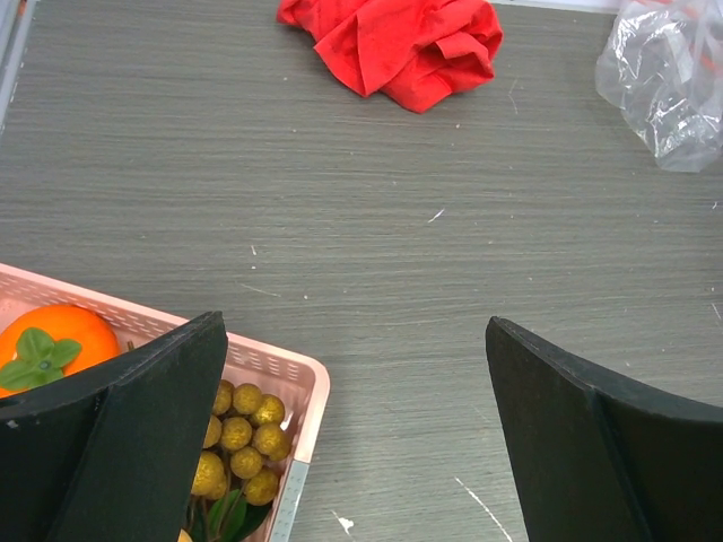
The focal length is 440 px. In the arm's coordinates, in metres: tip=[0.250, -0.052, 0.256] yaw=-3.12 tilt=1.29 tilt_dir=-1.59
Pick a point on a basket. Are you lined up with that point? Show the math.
Basket: at (295, 377)
Spot straight below the gripper: (324, 392)
Offset right in the picture ≈ -0.021 m
Offset up in the picture ≈ 0.018 m
Picture right, in the arm's axes = (cos(yaw), sin(yaw)) = (cos(-3.12), sin(-3.12)) = (-1.000, -0.022)
Picture up, in the arm's axes = (-sin(yaw), cos(yaw)) = (0.022, -1.000)
Move = offset right × picture right + offset up × picture up = -0.021 × (-1.000, -0.022) + 0.018 × (0.022, -1.000) = (0.021, -0.018) m
Goal = tip + move = (0.250, -0.052) + (0.021, -0.018) = (0.271, -0.070) m
Distance to move = √(0.021² + (-0.018)²) = 0.028 m
Lined up (within 0.02 m)? 0.028 ≥ 0.02, so no
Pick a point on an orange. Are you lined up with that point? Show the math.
Orange: at (79, 324)
Spot straight below the gripper: (324, 392)
Offset right in the picture ≈ -0.175 m
Offset up in the picture ≈ 0.045 m
Picture right, in the arm's axes = (cos(yaw), sin(yaw)) = (cos(-3.12), sin(-3.12)) = (-1.000, -0.022)
Picture up, in the arm's axes = (-sin(yaw), cos(yaw)) = (0.022, -1.000)
Move = offset right × picture right + offset up × picture up = -0.175 × (-1.000, -0.022) + 0.045 × (0.022, -1.000) = (0.176, -0.041) m
Goal = tip + move = (0.250, -0.052) + (0.176, -0.041) = (0.426, -0.093) m
Distance to move = √(0.176² + (-0.041)²) = 0.181 m
Lined up (within 0.02 m)? 0.181 ≥ 0.02, so no
